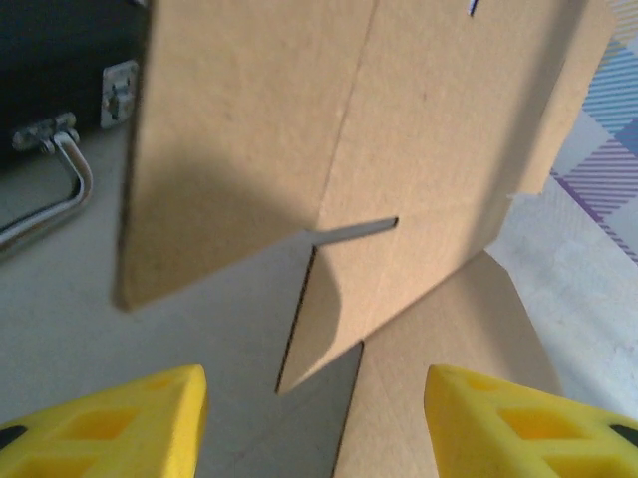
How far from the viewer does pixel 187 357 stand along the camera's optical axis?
0.192 meters

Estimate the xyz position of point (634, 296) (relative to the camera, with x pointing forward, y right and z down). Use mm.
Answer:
(452, 375, 65)

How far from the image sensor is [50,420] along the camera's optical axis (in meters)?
0.065

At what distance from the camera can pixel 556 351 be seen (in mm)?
323

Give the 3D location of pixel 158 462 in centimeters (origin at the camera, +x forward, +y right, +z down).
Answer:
(6.6, -2.6, 3.8)

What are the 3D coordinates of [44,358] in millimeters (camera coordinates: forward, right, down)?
(165, -115, 50)

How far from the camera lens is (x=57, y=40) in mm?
193

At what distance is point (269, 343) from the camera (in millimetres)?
215

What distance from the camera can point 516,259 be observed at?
38.5 centimetres

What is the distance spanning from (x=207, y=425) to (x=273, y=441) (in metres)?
0.032

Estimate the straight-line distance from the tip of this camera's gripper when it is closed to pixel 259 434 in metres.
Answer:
0.110

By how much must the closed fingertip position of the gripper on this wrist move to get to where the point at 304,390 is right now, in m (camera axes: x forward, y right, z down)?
(0.114, -0.005, 0.045)

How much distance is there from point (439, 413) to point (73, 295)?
175 mm

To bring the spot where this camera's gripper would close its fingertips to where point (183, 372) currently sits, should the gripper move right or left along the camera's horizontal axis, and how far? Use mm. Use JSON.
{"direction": "left", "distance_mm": 29}

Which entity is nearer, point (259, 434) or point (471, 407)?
point (471, 407)

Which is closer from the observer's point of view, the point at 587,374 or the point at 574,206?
the point at 587,374

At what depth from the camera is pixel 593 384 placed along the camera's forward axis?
317 millimetres

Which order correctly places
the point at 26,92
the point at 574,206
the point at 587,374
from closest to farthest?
the point at 26,92 → the point at 587,374 → the point at 574,206

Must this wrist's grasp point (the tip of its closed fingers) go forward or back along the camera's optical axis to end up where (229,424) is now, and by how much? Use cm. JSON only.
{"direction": "forward", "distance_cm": 8.8}

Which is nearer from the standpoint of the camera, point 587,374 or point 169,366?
point 169,366

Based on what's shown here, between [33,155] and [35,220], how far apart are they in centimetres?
4.5

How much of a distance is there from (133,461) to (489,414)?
58mm

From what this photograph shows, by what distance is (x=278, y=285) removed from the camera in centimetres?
24.2

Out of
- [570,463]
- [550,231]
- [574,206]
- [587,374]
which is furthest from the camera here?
[574,206]

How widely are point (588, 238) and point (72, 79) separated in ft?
1.860

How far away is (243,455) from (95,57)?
0.707 feet

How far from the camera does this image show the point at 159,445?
6.7cm
